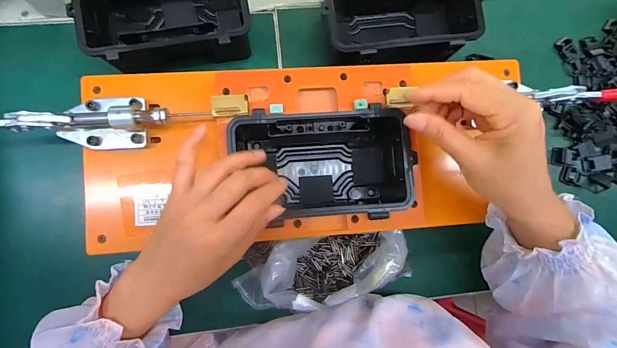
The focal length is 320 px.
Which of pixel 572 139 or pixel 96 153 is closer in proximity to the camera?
pixel 96 153

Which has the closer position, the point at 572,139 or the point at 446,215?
the point at 446,215

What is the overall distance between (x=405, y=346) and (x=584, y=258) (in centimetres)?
17.8

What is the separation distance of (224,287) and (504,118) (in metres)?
0.341

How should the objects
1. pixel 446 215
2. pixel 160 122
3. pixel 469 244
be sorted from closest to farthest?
1. pixel 160 122
2. pixel 446 215
3. pixel 469 244

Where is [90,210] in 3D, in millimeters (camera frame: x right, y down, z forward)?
(-215, 35, 313)

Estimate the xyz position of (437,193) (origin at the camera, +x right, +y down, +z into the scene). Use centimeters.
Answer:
(15.1, 2.3, 37.0)

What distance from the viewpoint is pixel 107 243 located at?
31.4cm

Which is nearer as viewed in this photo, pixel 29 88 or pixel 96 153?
pixel 96 153

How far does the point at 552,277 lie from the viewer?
30.1 cm

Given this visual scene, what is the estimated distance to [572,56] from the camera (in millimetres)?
444

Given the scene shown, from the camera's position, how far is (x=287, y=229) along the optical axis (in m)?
0.304

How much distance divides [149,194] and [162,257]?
0.291 ft

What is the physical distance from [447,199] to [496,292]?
0.123m

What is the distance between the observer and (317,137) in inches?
14.48

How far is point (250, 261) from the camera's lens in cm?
39.0

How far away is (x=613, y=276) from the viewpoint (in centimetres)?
28.2

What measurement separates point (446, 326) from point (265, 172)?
0.220 m

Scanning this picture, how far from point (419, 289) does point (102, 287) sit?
39.1 centimetres

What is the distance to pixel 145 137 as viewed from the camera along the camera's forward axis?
313 millimetres

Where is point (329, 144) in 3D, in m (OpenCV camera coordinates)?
(0.025, -0.035, 0.377)

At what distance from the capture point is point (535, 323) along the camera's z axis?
332 millimetres

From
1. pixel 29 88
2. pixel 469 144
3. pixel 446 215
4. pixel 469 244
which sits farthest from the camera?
pixel 29 88
